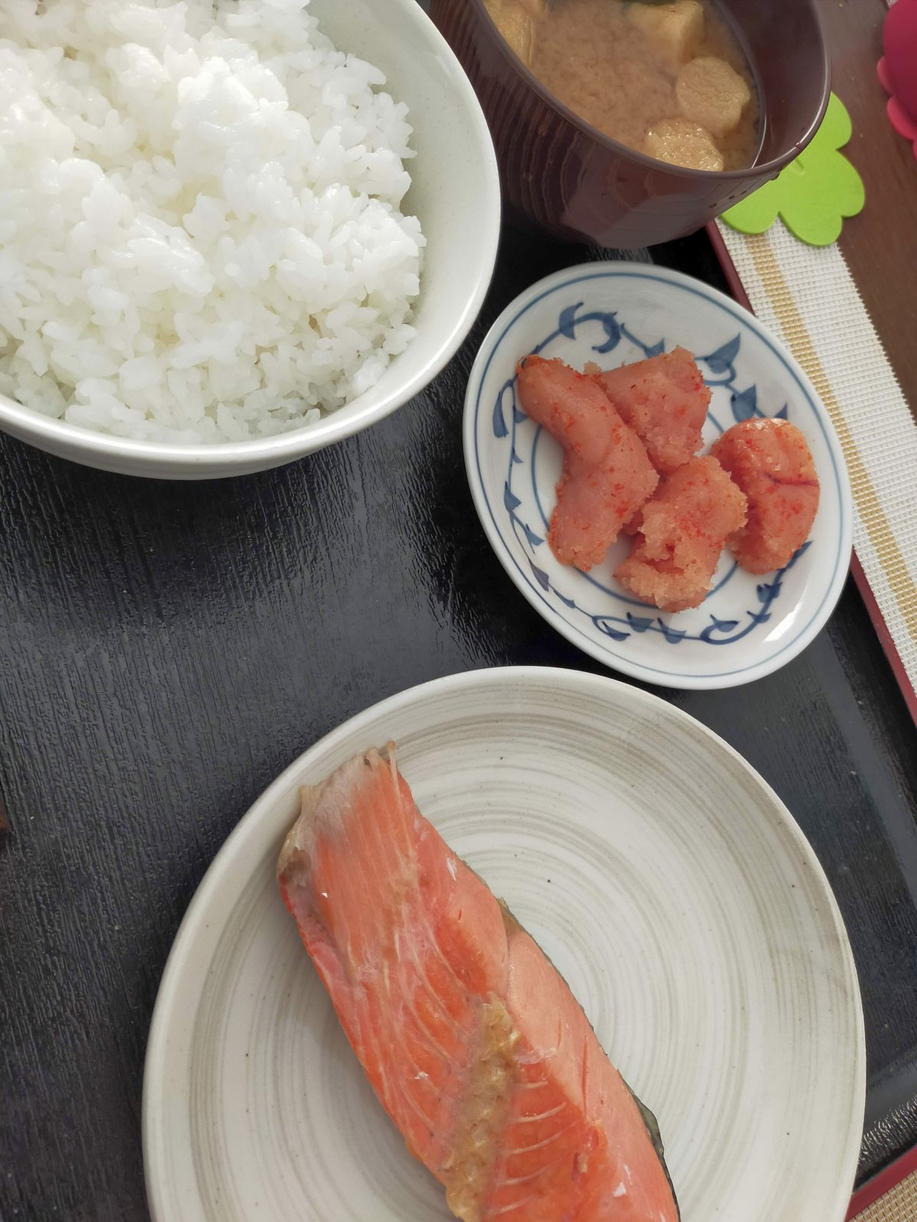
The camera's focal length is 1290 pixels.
Estimate depth: the spicy cod roe piece at (770, 490). (in centimeters)
30.1
Say whether the small blue and white dish sits closer to the lens than the point at (2, 1037) does.
No
what depth is the point at (427, 788) at
(in centimeters)
27.0
Find the distance between the point at (885, 891) and the camera. (in centimeters)
30.5
please estimate depth for the point at (579, 69)
(in centimeters)
28.3
Estimate the true distance between the spicy cod roe piece at (770, 490) and the small blue and white dish at (535, 468). (in centimeters)
5.6
Quick check: how far is the point at (885, 891) from the point at (2, 1037)? (in centimeters)
19.8
